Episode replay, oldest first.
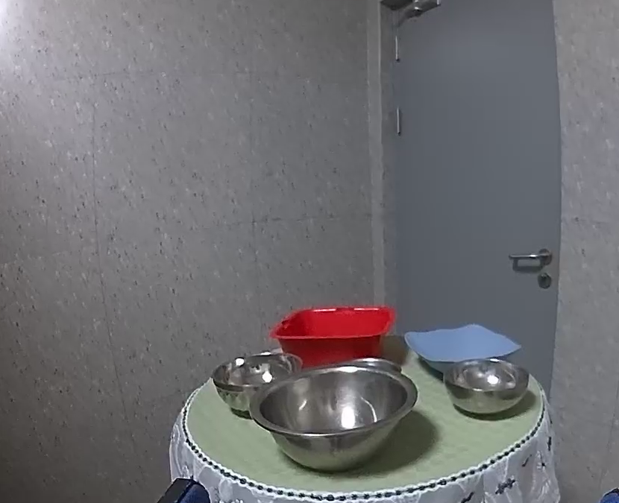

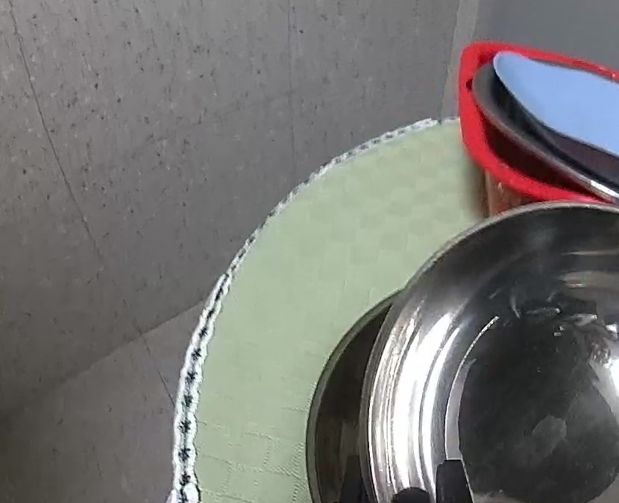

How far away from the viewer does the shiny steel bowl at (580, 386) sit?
0.14 meters
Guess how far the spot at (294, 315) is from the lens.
0.28 meters
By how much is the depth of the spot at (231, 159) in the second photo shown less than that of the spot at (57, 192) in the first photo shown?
0.34 meters
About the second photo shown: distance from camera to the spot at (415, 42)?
1.30 meters
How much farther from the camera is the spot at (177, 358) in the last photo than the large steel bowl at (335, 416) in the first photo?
0.81 meters
